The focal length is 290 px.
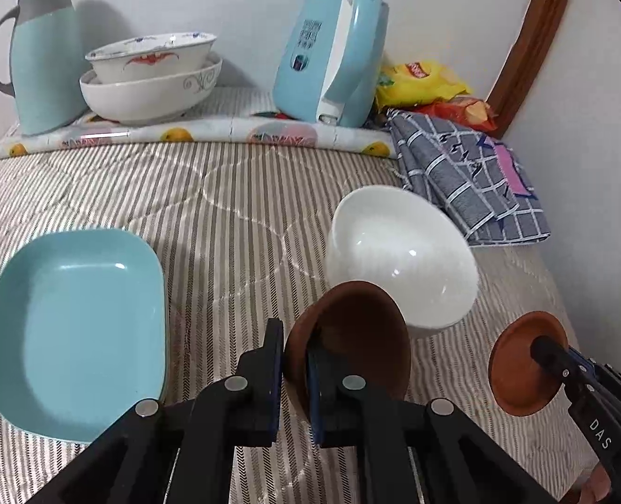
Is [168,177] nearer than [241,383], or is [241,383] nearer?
[241,383]

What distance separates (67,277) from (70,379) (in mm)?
77

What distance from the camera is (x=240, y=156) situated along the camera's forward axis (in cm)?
30.1

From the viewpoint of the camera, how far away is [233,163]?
292 millimetres

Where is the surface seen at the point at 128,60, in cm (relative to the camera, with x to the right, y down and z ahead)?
(-18.8, -20.6, 20.7)

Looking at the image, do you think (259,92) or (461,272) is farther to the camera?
(259,92)

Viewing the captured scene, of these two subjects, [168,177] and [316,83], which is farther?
[316,83]

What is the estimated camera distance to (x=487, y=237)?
12.71 inches

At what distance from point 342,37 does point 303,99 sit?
0.330 feet

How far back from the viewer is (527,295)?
0.292m

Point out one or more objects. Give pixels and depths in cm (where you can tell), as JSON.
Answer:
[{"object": "white bowl", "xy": [400, 257], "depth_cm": 24.0}, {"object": "striped quilt", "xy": [226, 210], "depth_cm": 25.1}, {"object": "pale blue jug", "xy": [41, 55]}, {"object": "dark brown bowl", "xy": [355, 341], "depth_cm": 12.8}, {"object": "blue kettle", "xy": [334, 55], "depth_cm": 27.9}]

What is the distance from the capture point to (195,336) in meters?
0.178

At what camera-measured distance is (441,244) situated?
0.743 feet

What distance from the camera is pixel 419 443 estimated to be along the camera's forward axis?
6.3 centimetres

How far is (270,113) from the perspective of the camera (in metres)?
0.376

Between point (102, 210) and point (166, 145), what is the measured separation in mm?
112

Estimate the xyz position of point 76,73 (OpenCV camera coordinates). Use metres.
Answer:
(-0.325, -0.257, 0.243)

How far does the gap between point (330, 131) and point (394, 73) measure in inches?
8.02
